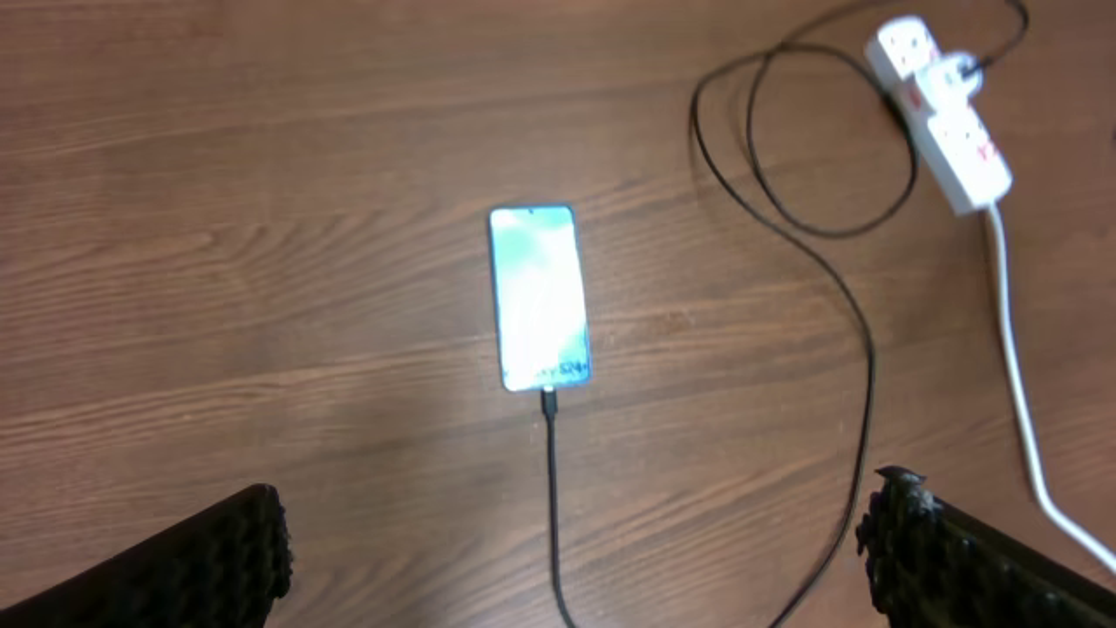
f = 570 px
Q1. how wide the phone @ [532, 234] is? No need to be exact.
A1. about 8 cm

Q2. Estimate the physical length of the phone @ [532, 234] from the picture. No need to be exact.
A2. about 15 cm

